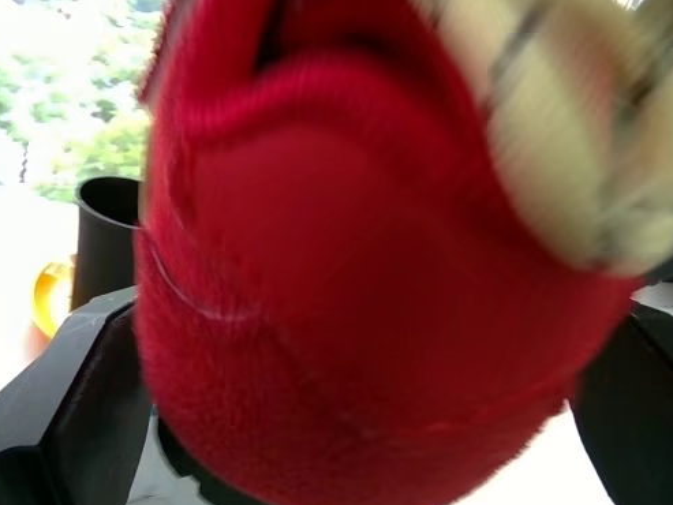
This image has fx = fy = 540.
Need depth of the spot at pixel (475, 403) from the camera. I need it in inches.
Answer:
2.5 in
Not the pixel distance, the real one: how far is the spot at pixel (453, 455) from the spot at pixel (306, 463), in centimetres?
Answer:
1.8 cm
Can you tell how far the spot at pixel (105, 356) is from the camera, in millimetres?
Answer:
72 mm
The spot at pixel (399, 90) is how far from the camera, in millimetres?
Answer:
63 mm
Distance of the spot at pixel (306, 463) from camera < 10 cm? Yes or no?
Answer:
Yes
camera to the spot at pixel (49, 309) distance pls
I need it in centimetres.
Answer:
44.3 cm
